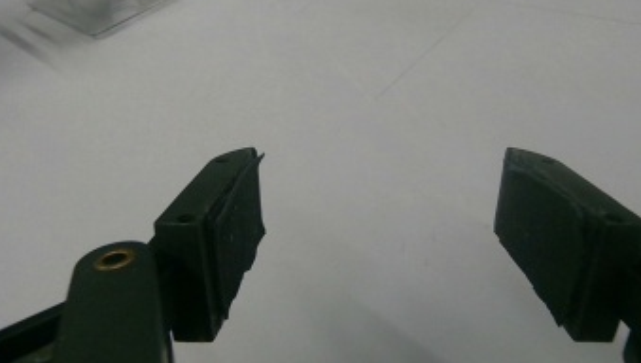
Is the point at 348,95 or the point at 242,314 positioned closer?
the point at 242,314

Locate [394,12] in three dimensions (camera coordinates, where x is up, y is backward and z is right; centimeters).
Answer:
(12.2, -28.8, 5.4)

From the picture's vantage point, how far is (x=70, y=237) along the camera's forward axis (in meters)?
0.20

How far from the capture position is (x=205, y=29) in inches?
12.65

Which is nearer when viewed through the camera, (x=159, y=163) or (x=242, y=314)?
(x=242, y=314)

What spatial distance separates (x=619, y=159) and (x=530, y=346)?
0.10m

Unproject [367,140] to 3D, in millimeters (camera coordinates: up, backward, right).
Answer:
(20, -202, 24)

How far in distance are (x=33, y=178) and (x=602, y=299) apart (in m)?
0.26

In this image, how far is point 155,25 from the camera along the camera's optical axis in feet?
1.12

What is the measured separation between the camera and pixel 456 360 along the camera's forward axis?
12.6cm

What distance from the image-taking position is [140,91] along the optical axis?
27.3cm

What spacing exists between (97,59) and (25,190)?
0.13 m

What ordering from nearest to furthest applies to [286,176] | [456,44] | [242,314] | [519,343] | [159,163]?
[519,343] → [242,314] → [286,176] → [159,163] → [456,44]

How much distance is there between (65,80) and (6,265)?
0.16m

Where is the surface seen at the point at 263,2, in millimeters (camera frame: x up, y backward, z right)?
(147, -336, -46)

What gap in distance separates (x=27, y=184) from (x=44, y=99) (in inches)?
3.46

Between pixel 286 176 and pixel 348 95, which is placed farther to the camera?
pixel 348 95

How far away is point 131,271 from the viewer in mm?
66

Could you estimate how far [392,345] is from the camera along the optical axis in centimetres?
13.4

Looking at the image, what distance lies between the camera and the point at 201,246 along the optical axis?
0.07m

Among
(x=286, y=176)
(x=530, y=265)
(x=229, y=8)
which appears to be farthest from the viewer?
(x=229, y=8)

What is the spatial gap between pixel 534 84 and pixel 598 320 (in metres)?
0.17

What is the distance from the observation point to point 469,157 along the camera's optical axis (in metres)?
0.18
